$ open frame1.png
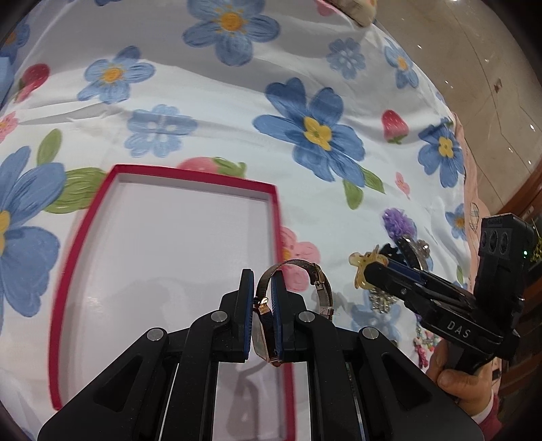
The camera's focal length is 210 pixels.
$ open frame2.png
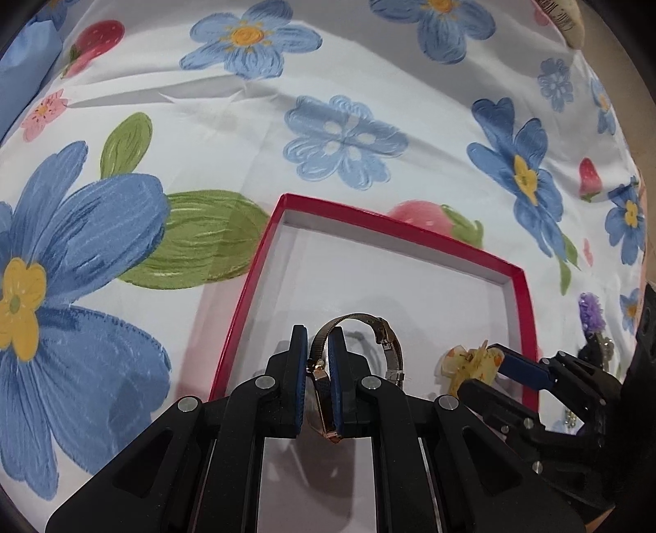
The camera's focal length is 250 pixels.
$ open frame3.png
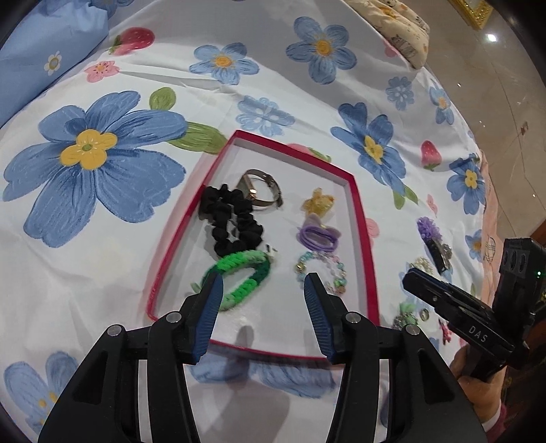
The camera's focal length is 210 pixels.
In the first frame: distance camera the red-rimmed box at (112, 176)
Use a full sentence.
The range from the camera to the red-rimmed box at (112, 176) is 0.205 m.
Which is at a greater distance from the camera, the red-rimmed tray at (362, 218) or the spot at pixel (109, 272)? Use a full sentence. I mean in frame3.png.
Comparing how far the red-rimmed tray at (362, 218) and the spot at pixel (109, 272) are from the camera, the farther is the red-rimmed tray at (362, 218).
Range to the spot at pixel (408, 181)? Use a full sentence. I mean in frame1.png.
Along the camera's viewing axis, the spot at pixel (408, 181) is 0.515 m out.
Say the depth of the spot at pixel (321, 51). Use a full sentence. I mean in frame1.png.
The distance from the camera to the spot at pixel (321, 51) is 0.323 m.
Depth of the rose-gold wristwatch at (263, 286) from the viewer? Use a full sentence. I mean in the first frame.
Relative to the camera, the rose-gold wristwatch at (263, 286) sits at a depth of 0.115 m.
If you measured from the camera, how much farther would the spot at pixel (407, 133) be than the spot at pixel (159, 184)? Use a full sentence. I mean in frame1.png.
Measured from the camera, the spot at pixel (407, 133) sits behind the spot at pixel (159, 184) by 0.240 m.
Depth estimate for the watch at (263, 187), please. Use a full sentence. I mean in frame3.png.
The z-distance from the camera to the watch at (263, 187) is 0.276 m.
